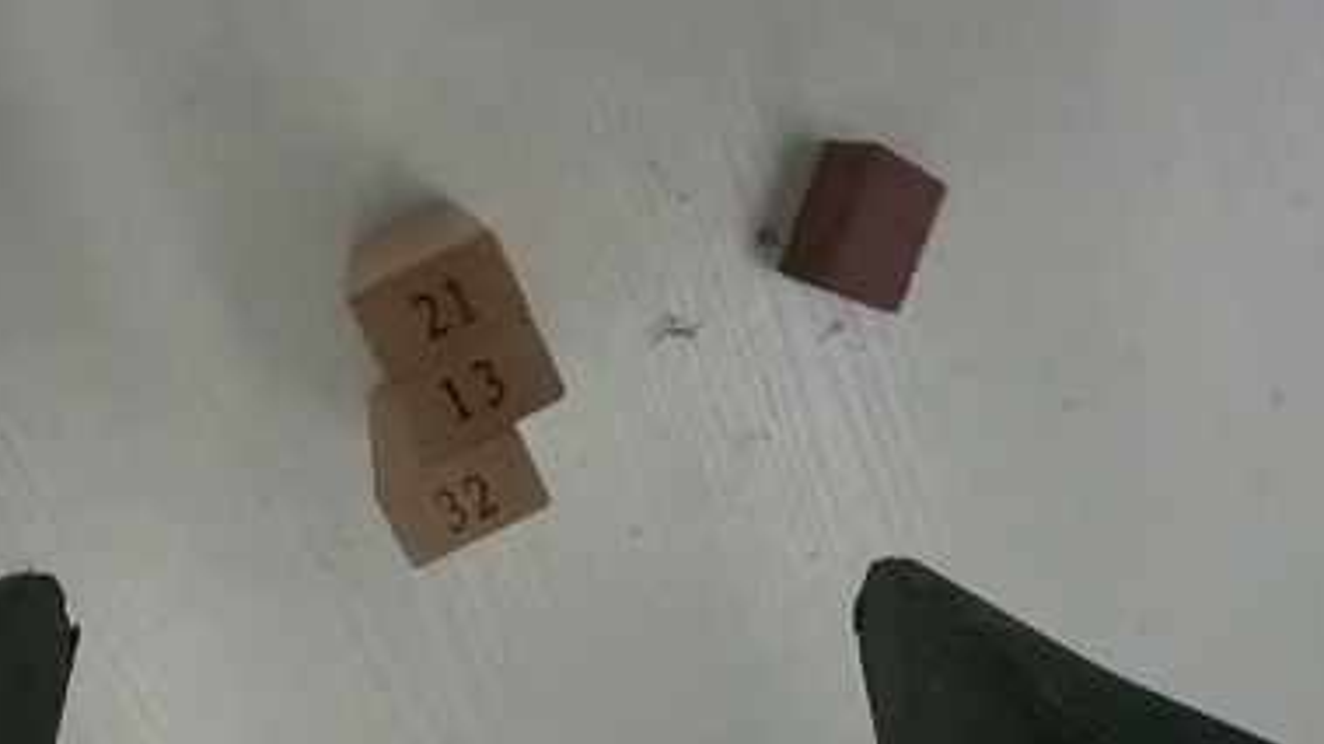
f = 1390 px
Q: If the small dark reddish-brown wooden block located at column 871, row 204 drifted to the right in the image and the light tan block located at column 497, row 378 didn't move, would the two get closer horizontally?
[1] no [2] yes
A: [1]
Q: If you scatter-plot the objects' pixel coordinates on matplotlib's default y-up axes without inverting them, which of the light tan block located at column 497, row 378 or the small dark reddish-brown wooden block located at column 871, row 204 is plotted higher?
[1] the small dark reddish-brown wooden block [2] the light tan block
A: [2]
Q: Which half of the photo would you search to find the small dark reddish-brown wooden block located at column 871, row 204, right or left?
[1] left [2] right
A: [2]
